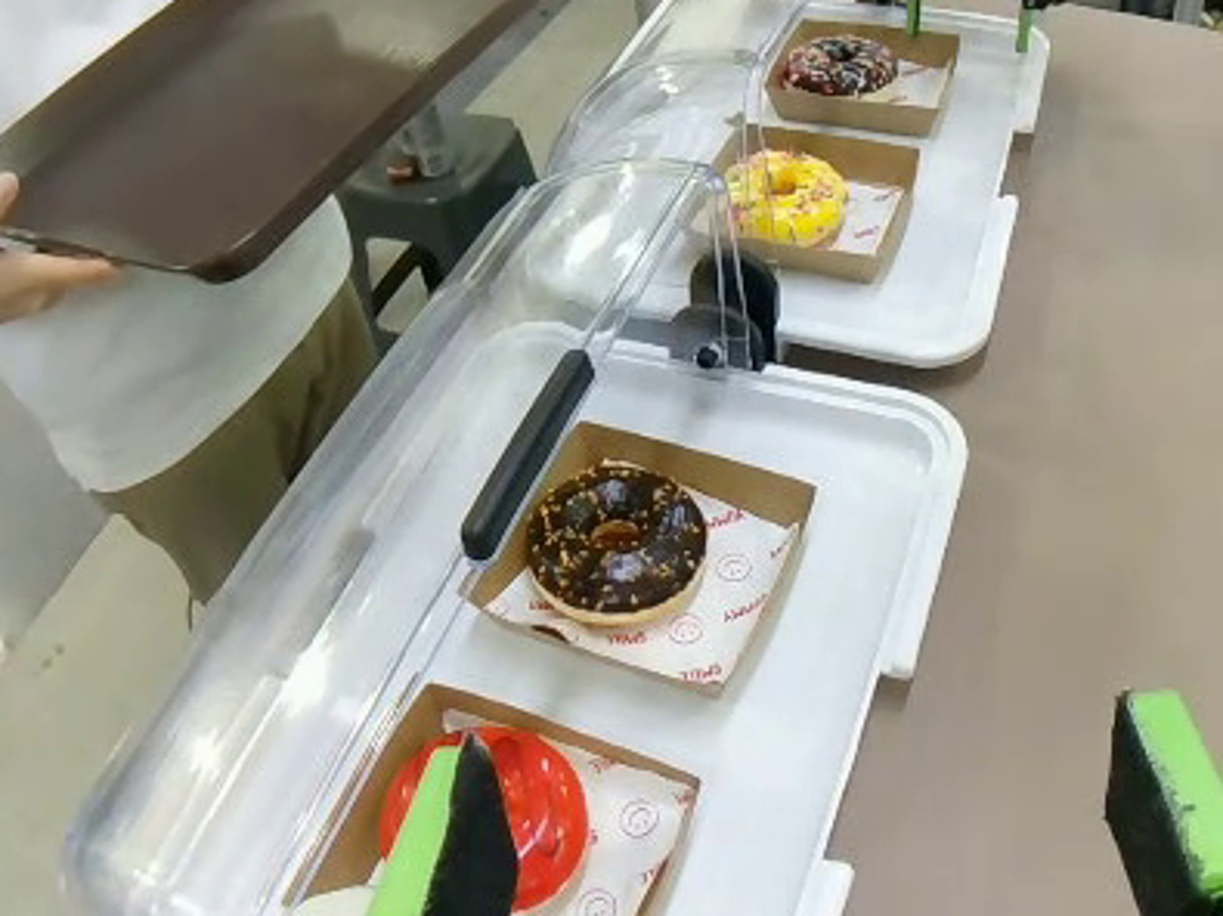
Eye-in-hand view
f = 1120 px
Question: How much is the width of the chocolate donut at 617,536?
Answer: ~8.9 cm

